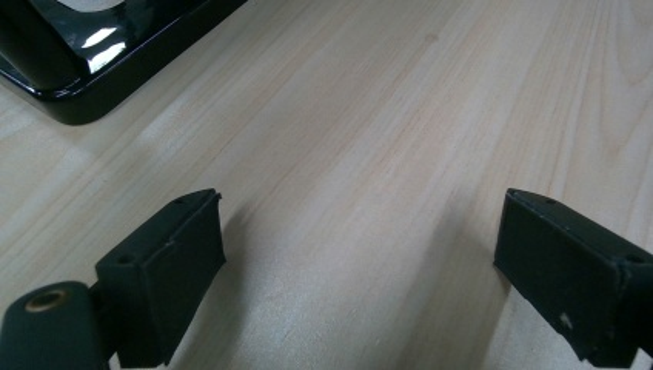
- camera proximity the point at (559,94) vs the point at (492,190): The point at (492,190).
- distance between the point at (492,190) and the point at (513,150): 20 millimetres.
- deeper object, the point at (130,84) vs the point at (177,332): The point at (130,84).
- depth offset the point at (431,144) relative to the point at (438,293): 24 millimetres.
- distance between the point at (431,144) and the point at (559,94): 60 millimetres.
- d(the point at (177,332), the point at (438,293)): 69 millimetres.
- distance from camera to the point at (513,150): 120 millimetres.
